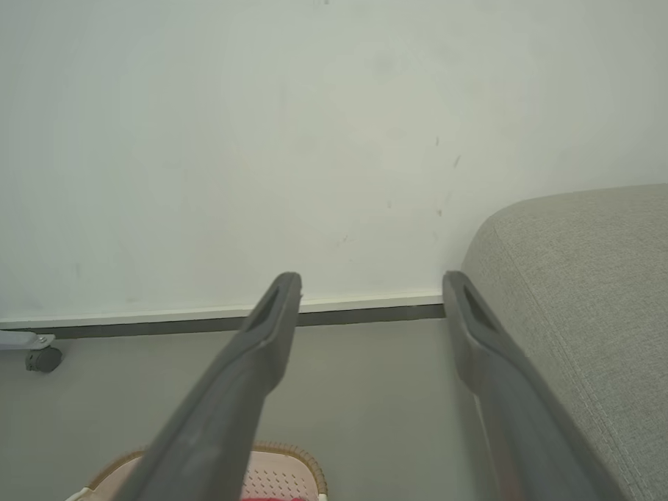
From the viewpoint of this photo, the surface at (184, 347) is 830 mm away.
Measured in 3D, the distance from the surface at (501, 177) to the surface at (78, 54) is 679 mm.
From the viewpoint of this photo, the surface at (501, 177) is 572 mm away.
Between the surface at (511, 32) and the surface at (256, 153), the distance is 421 mm.
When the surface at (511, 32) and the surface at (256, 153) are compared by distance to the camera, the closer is the surface at (511, 32).
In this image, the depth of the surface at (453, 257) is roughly 659 mm.
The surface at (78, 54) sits 590 mm from the camera.
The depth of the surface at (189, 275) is 779 mm.
